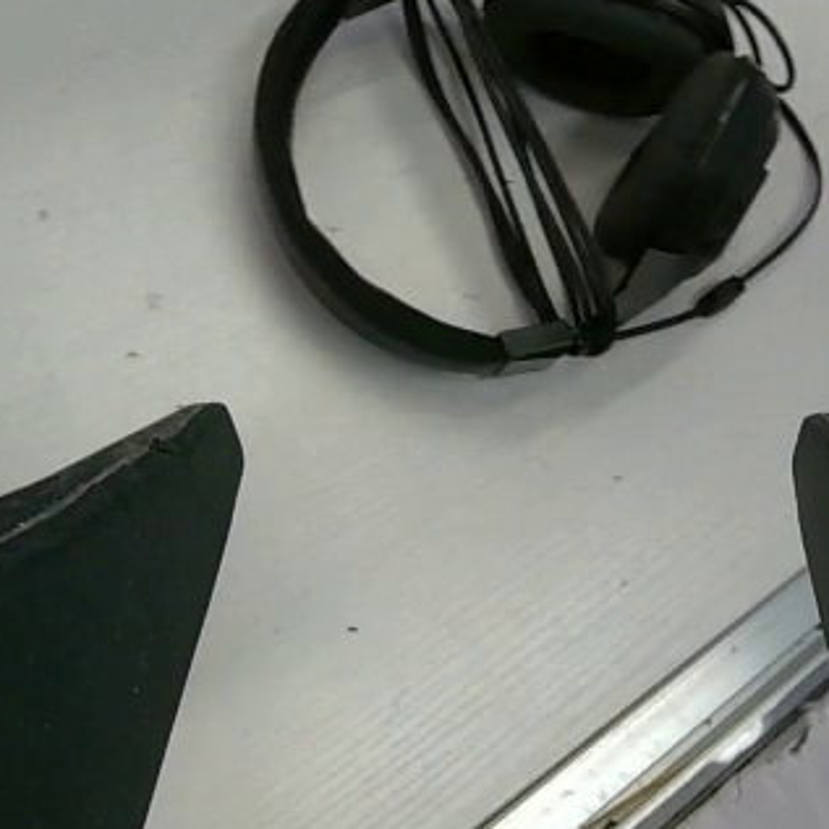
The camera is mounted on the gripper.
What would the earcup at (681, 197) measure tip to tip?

7.6 centimetres end to end.

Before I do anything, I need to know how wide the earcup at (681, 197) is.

My estimate is 4.4 centimetres.

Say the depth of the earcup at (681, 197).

About 35.5 centimetres.

